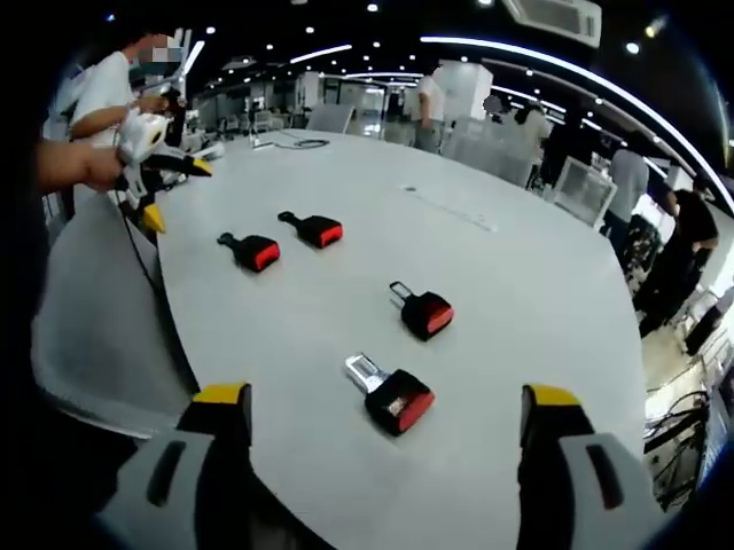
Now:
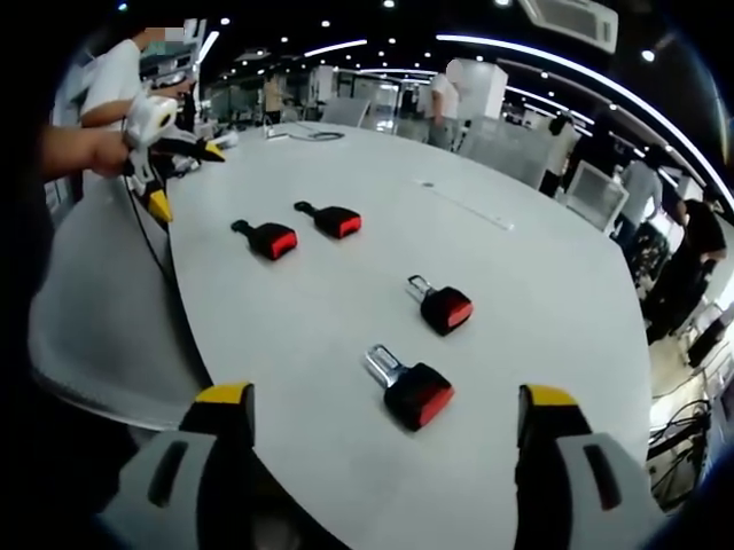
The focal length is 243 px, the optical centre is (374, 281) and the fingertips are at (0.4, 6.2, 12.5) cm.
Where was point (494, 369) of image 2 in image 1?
[480, 371]
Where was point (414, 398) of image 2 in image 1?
[394, 404]
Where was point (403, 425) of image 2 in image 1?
[384, 431]
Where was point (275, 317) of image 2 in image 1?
[261, 328]
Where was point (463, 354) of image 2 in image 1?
[446, 358]
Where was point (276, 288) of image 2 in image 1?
[261, 299]
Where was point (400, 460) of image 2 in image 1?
[386, 464]
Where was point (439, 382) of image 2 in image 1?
[418, 387]
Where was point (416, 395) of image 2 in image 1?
[396, 401]
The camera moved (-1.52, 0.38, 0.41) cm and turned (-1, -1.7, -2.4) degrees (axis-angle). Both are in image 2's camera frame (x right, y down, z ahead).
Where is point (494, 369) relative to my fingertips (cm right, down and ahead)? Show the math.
Match in image 1: (480, 371)
Lens distortion: too large to triangulate
Depth by eye ≈ 23.4 cm
Right of the camera ≈ 13.3 cm
Down from the camera ≈ 9.8 cm
From the fingertips = (right, down, depth) - fingertips = (13.3, 9.8, 23.4) - (0.4, 6.2, 12.5) = (12.9, 3.6, 10.9) cm
Between the fingers? no
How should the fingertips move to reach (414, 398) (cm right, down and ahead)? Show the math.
Match in image 1: (394, 404)
Lens distortion: too large to triangulate
Depth by eye ≈ 18.3 cm
Right of the camera ≈ 3.3 cm
Down from the camera ≈ 9.7 cm
From the fingertips = (right, down, depth) - fingertips = (3.3, 9.7, 18.3) - (0.4, 6.2, 12.5) = (2.9, 3.5, 5.8) cm
Between the fingers? no
